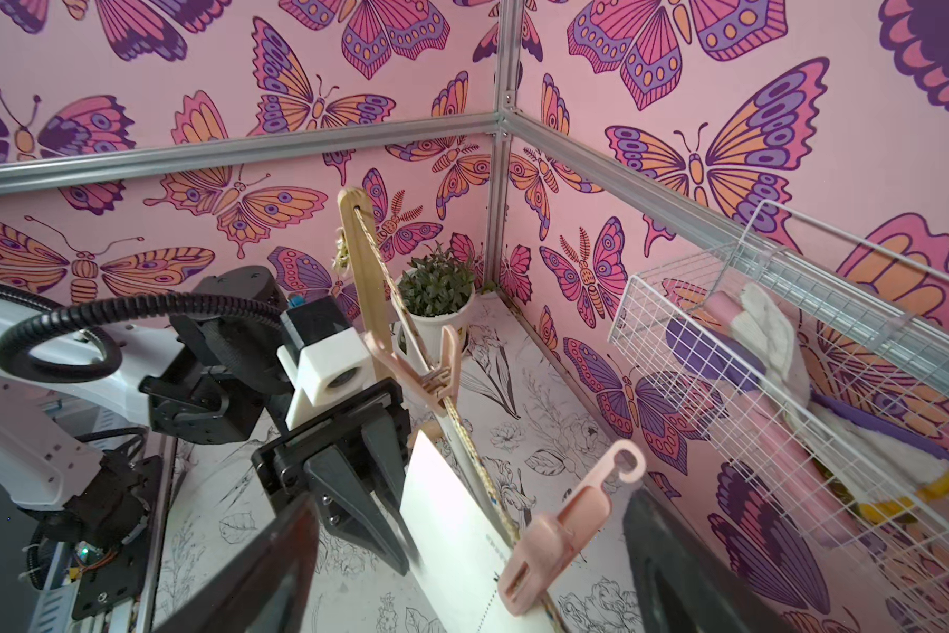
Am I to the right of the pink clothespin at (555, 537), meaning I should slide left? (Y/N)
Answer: N
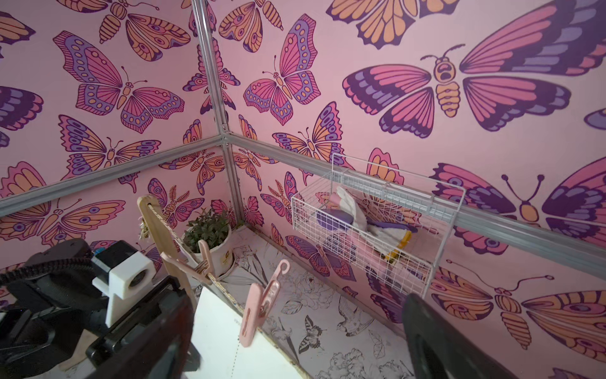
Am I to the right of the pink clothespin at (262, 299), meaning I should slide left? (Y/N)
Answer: Y
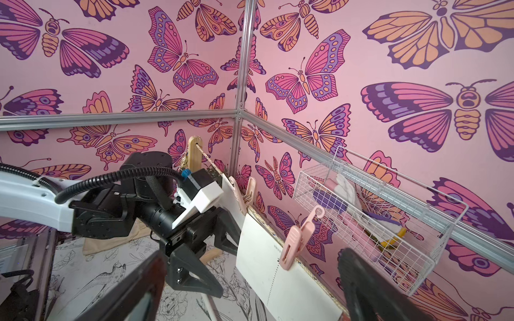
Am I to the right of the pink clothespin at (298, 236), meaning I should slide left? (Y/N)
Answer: N
